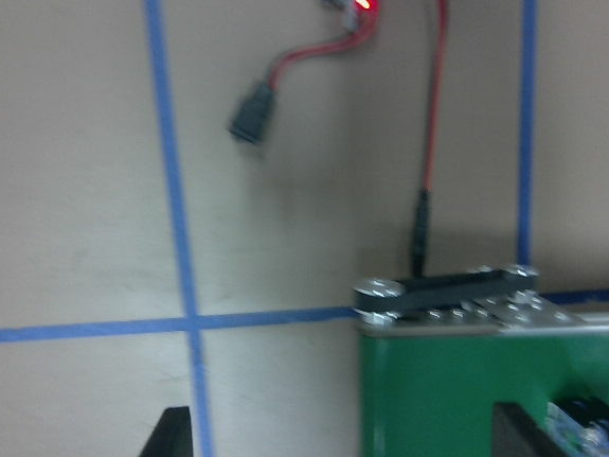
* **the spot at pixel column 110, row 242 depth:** 32.5 cm
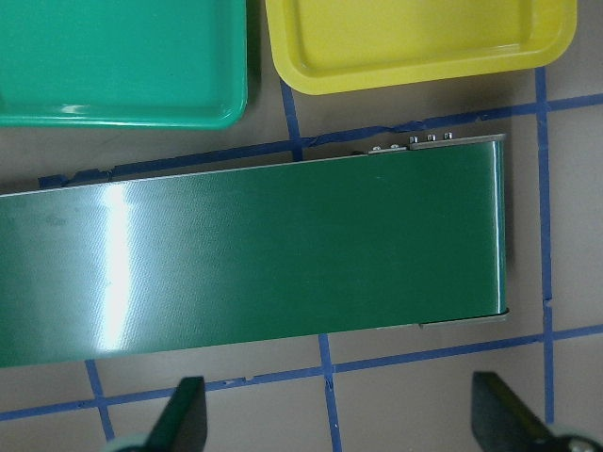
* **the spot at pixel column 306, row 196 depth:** 35.6 cm
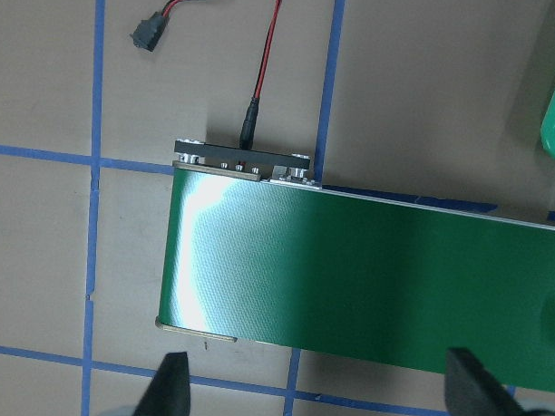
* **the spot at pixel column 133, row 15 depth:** 42.4 cm
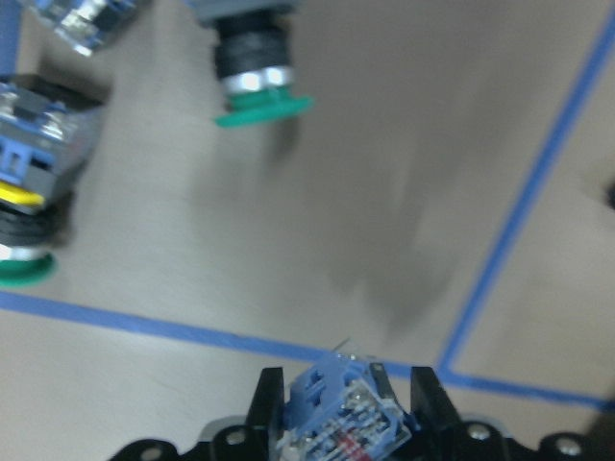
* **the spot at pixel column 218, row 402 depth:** 23.9 cm
